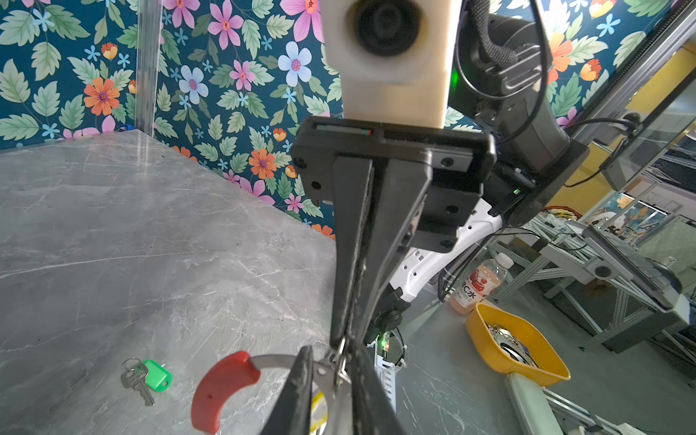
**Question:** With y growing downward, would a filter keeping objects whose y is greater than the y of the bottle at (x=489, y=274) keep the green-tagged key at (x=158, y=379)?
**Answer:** yes

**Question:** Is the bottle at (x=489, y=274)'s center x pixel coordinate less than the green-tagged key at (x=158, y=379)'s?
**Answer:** no

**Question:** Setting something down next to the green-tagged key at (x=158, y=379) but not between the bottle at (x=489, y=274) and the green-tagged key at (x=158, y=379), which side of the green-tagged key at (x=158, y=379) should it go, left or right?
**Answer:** left

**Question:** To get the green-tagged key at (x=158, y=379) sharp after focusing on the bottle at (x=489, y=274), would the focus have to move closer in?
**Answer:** yes

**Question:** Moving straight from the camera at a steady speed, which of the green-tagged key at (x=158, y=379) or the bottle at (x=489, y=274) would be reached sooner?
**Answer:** the green-tagged key

